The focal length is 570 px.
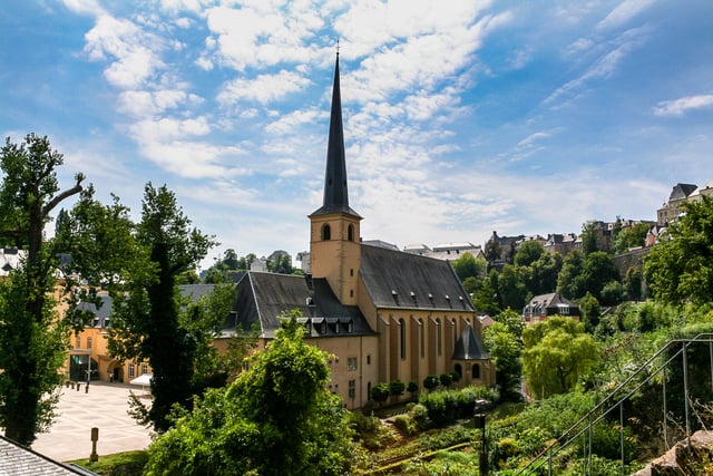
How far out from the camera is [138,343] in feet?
82.3

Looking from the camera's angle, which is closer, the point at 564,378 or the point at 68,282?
the point at 68,282

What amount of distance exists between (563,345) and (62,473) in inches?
1400

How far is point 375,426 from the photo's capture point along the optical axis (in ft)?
102

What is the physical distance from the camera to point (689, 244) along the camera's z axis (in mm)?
24781

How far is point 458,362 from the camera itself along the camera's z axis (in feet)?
177

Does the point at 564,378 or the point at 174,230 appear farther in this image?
the point at 564,378

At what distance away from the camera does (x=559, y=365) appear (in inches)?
1502

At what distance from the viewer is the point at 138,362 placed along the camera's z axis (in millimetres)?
25266

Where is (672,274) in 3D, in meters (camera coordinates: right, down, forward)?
(14.02, 1.63, 25.48)

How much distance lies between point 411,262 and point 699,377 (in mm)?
40718

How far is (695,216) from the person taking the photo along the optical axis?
2514 centimetres

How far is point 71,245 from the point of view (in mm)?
21766

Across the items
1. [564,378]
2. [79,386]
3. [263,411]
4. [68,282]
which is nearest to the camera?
[263,411]

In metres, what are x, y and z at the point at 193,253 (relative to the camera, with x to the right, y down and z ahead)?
(-7.41, 0.71, 26.06)

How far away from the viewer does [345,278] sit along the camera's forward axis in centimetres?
4556

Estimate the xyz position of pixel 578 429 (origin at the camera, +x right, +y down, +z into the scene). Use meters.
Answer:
(7.41, 6.38, 19.12)

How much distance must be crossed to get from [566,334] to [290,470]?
105ft

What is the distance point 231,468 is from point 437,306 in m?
45.7

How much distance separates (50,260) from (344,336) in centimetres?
2381

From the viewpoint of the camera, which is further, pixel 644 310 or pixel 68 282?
pixel 644 310

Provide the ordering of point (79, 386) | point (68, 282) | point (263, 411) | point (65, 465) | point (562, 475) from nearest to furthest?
point (65, 465) < point (263, 411) < point (562, 475) < point (68, 282) < point (79, 386)

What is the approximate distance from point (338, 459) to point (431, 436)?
1990 cm
